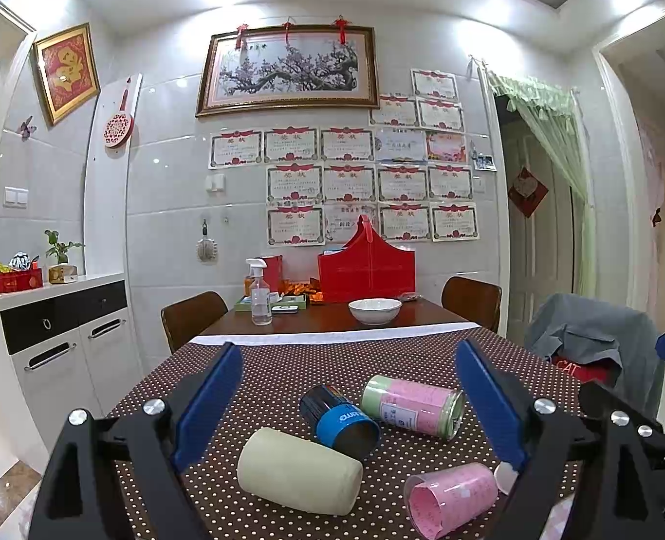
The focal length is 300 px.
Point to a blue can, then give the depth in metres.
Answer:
(342,423), 0.309 metres

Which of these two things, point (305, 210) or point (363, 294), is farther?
point (305, 210)

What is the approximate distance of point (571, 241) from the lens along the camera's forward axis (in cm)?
172.6

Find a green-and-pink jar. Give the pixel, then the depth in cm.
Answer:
(413, 405), 34.5 cm

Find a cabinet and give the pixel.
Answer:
(53,328)

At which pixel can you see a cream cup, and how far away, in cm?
(299, 471), 22.6 cm

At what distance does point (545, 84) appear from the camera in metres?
1.44

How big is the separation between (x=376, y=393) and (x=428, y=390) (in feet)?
0.24

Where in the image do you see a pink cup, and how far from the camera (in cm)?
(452, 498), 17.7 cm

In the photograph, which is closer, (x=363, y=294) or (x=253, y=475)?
(x=253, y=475)

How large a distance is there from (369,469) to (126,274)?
1.65 m

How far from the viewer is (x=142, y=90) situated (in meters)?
1.32

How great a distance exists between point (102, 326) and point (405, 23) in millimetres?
2441

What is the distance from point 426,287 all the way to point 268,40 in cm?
167.5

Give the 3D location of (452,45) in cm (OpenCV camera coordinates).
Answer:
(75.3, -144.0, 140.4)

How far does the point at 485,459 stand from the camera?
10.84 inches

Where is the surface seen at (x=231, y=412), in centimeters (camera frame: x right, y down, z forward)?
(-16.4, 23.0, 42.7)

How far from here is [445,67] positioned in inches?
55.75

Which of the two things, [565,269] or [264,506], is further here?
[565,269]

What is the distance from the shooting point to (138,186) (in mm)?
1381

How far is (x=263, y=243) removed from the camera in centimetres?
144.8

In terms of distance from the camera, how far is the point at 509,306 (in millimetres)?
2343
